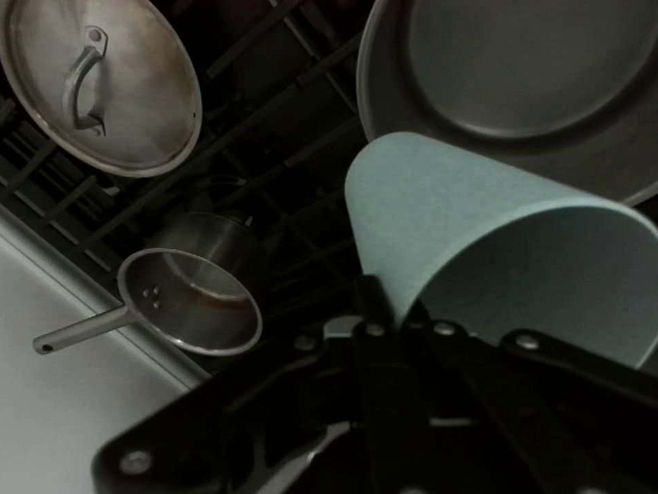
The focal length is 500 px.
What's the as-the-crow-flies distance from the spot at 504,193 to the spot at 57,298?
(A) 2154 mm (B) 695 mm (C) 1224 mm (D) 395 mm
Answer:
(B)
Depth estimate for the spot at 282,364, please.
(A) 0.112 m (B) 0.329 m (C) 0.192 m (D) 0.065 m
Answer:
(A)
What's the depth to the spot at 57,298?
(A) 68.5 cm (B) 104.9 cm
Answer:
(A)
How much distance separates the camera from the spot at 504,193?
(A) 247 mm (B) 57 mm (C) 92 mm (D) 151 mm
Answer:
(D)
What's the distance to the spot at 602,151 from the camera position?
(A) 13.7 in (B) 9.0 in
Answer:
(A)
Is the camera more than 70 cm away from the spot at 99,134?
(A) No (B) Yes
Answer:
(A)
